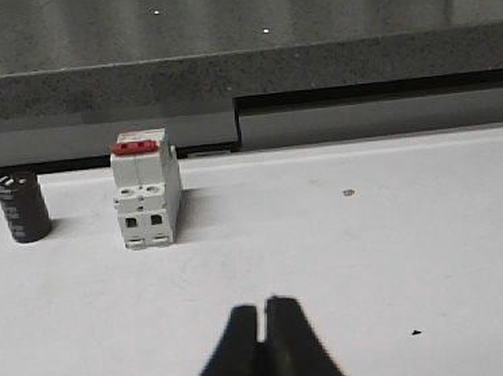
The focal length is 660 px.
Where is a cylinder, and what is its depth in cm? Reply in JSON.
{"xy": [19, 194], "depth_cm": 48.3}
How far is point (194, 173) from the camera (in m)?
0.570
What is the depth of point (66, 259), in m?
0.476
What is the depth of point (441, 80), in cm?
58.3
